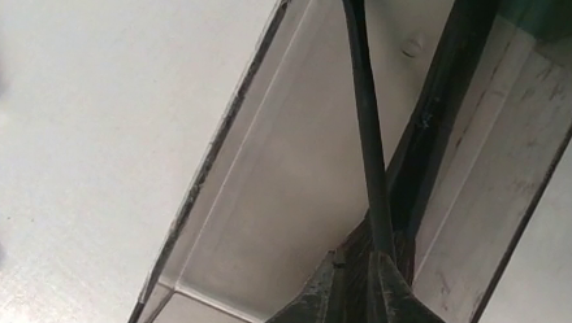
Next: pixel x=560, y=75 or pixel x=264, y=90, which is closer to the camera?
Answer: pixel x=560, y=75
How far back from the lens is pixel x=102, y=243? Report lengths in centimetres.
Answer: approx. 19.8 cm
distance from pixel x=261, y=151 to pixel x=199, y=96? Report lengths in centimetres.
Answer: approx. 2.7 cm
Camera-to-pixel x=66, y=73 range? Report lengths in centimetres.
Answer: approx. 19.6 cm
How far from the camera would you say pixel x=261, y=151 is? Report lengths in centimetres.
Answer: approx. 19.6 cm
